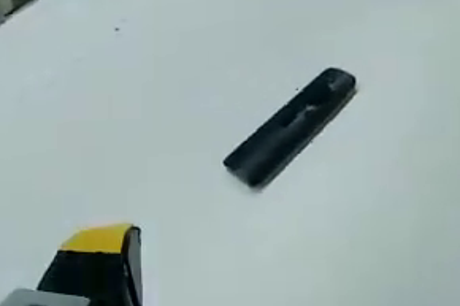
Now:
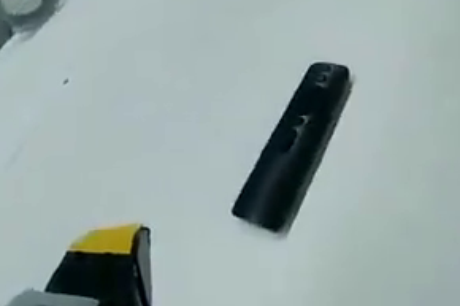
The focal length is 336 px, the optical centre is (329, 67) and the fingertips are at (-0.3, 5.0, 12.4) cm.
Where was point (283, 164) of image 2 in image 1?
[280, 136]
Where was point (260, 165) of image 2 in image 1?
[260, 132]
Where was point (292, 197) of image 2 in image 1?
[278, 164]
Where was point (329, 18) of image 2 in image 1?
[357, 34]
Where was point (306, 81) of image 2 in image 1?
[318, 80]
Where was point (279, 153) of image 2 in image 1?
[279, 126]
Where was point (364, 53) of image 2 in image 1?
[376, 68]
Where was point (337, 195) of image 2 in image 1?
[314, 173]
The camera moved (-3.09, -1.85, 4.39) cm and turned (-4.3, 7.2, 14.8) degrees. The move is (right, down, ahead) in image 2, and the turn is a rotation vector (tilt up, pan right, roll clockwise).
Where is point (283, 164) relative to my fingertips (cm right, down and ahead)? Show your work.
In image 1: (280, 136)
Lens distortion: small
Corrected for the turn = (280, 136) rotated by (4.3, -7.2, -14.8) degrees = (254, 127)
Shift in y = 127 - 164 = -37 px
Pixels from centre = 127 - 67 = 60 px
Depth = (focal length * move down - pixels from centre * move ahead) / shift = (336 * (-1.85) - 60 * 4.39) / (-37) = (-621.6 - 263.4) / (-37) = -885 / (-37) = 23.9 cm
Right of the camera: about -3.4 cm
Down from the camera: about 7.1 cm
From the fingertips = (right, down, depth) - fingertips = (-3.4, 7.1, 23.9) - (-0.3, 5.0, 12.4) = (-3.1, 2.1, 11.5) cm
Between the fingers? no
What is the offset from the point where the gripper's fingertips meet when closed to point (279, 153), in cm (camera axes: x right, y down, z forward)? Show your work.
In image 1: (279, 126)
Lens distortion: small
Corrected for the turn = (279, 126) rotated by (4.3, -7.2, -14.8) degrees = (250, 118)
Shift in y = 118 - 153 = -35 px
Pixels from centre = 118 - 67 = 51 px
Depth = (focal length * move down - pixels from centre * move ahead) / shift = (336 * (-1.85) - 51 * 4.39) / (-35) = (-621.6 - 223.89) / (-35) = -845.49 / (-35) = 24.2 cm
Right of the camera = (x - centre x) * depth / focal length = (279 - 329) * 24.2 / 336 = -3.6 cm
Down from the camera = (y - centre y) * depth / focal length = (153 - 67) * 24.2 / 336 = 6.2 cm
From the fingertips = (right, down, depth) - fingertips = (-3.6, 6.2, 24.2) - (-0.3, 5.0, 12.4) = (-3.3, 1.2, 11.8) cm
Between the fingers? no
